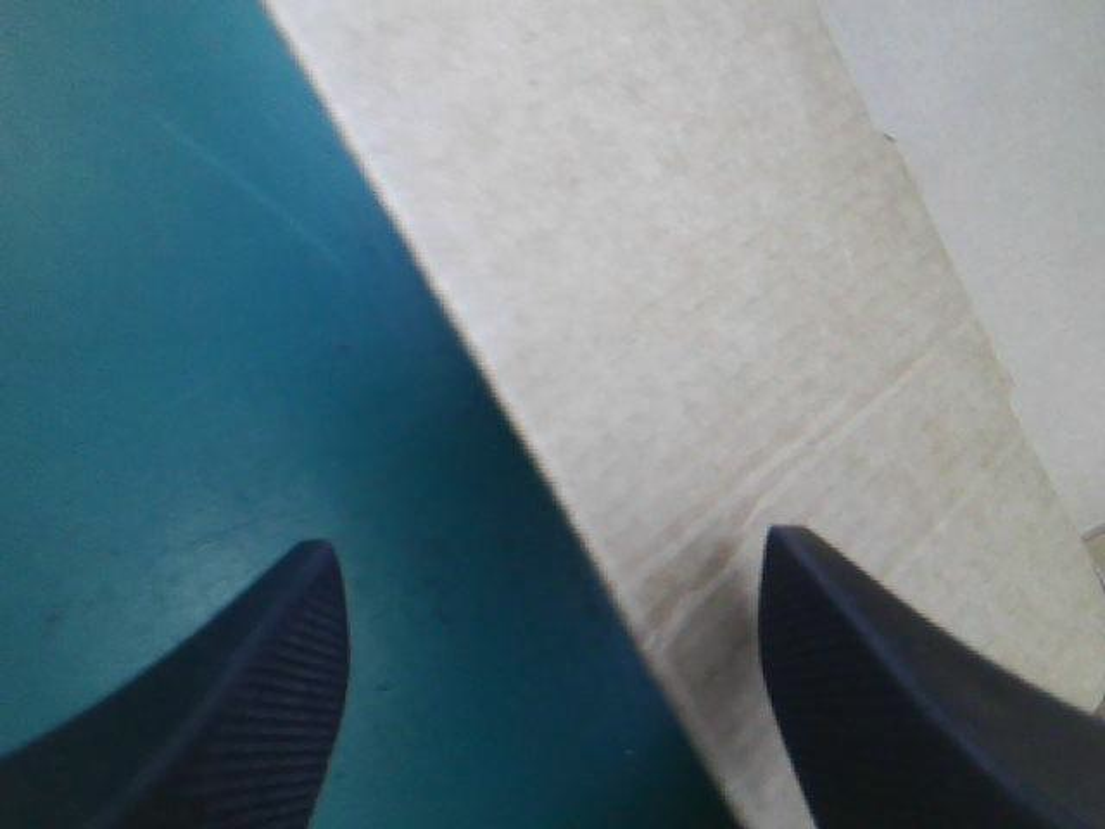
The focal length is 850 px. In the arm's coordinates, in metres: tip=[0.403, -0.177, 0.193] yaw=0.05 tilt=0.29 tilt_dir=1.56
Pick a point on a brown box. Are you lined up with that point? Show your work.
Brown box: at (726, 346)
Where the gripper would land: (543, 466)
Gap right in the image ~ 0.030 m
Gap up in the image ~ 0.034 m
Image right, in the arm's axes = (cos(yaw), sin(yaw)) = (cos(0.05), sin(0.05)) = (0.999, 0.050)
Image up, in the arm's axes = (-sin(yaw), cos(yaw)) = (-0.050, 0.999)
Move = gap right * image right + gap up * image up = 0.030 * (0.999, 0.050) + 0.034 * (-0.050, 0.999) = (0.028, 0.035) m
Goal = tip + move = (0.403, -0.177) + (0.028, 0.035) = (0.431, -0.142) m
Length of the move = sqrt(0.028**2 + 0.035**2) = 0.045 m
Lined up (within 0.02 m)? 0.045 >= 0.02, so no
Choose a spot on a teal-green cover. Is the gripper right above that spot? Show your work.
Teal-green cover: at (175, 311)
Where the gripper would land: (543, 466)
Gap right in the image ~ -0.090 m
Gap up in the image ~ 0.043 m
Image right, in the arm's axes = (cos(yaw), sin(yaw)) = (cos(0.05), sin(0.05)) = (0.999, 0.050)
Image up, in the arm's axes = (-sin(yaw), cos(yaw)) = (-0.050, 0.999)
Move = gap right * image right + gap up * image up = -0.090 * (0.999, 0.050) + 0.043 * (-0.050, 0.999) = (-0.092, 0.038) m
Goal = tip + move = (0.403, -0.177) + (-0.092, 0.038) = (0.311, -0.139) m
Length of the move = sqrt((-0.092)**2 + 0.038**2) = 0.100 m
Lined up (within 0.02 m)? 0.100 >= 0.02, so no
